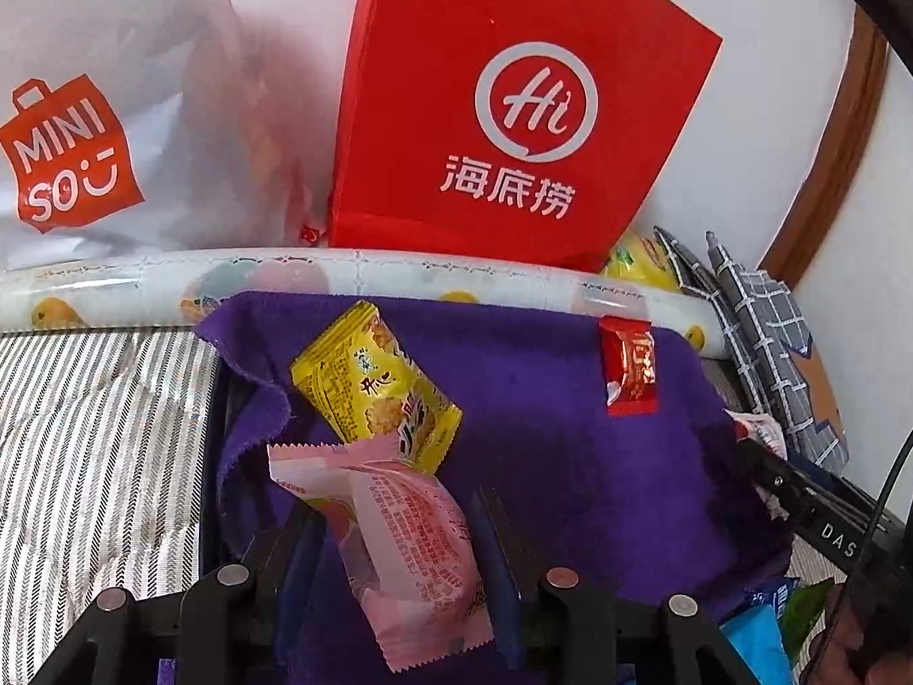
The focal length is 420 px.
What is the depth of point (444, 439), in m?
0.206
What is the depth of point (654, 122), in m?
0.202
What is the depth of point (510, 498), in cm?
19.6
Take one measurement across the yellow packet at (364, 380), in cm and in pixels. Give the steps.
True size ~ 8.2 cm
Endpoints: (323, 332), (438, 467)
Size in pixels = sqrt((438 - 323)**2 + (467 - 332)**2) = 177 px
